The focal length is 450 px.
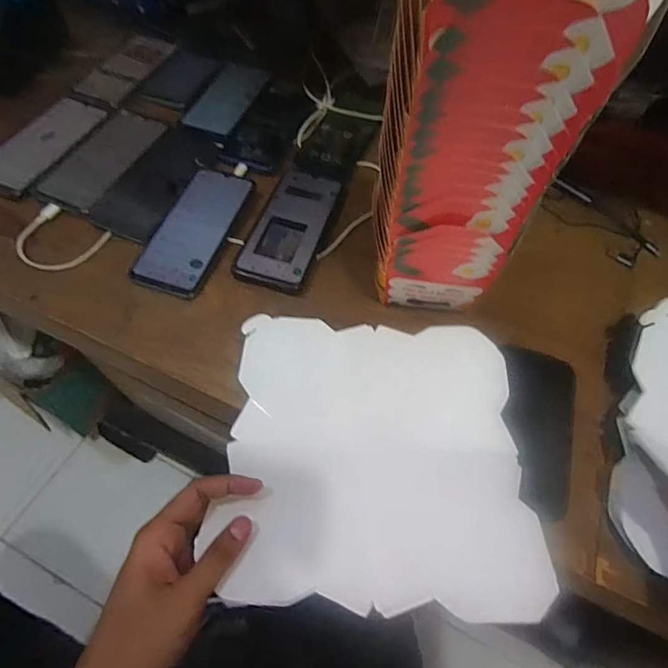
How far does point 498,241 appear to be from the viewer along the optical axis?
35.3cm

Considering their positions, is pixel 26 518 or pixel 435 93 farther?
pixel 26 518

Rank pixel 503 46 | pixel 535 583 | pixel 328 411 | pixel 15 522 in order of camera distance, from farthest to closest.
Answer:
1. pixel 15 522
2. pixel 328 411
3. pixel 535 583
4. pixel 503 46

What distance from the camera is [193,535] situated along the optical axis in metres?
0.336

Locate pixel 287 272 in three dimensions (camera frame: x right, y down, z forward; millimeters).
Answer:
(-48, -66, 476)

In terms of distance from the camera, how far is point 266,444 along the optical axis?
1.347 ft

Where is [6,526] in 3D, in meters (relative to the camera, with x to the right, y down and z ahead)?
(-0.741, 0.435, 1.088)

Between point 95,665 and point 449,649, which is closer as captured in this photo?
point 95,665

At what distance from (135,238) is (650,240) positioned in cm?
60.9

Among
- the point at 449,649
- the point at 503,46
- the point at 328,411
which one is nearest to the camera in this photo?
the point at 503,46

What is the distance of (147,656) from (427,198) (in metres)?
0.340

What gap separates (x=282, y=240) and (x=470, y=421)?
271 millimetres

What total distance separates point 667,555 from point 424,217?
0.323 meters

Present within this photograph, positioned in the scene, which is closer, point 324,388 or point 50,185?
point 324,388

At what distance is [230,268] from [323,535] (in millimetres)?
274

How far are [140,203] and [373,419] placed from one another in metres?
0.364

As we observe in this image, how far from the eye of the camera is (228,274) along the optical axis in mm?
475

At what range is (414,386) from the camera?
436mm

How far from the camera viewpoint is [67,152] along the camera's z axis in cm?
56.4

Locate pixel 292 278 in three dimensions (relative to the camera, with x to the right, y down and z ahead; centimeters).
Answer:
(-4.3, -5.9, 47.4)

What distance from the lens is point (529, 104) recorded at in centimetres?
23.7

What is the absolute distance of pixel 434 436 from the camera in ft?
1.364

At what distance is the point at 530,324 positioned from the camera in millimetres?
480
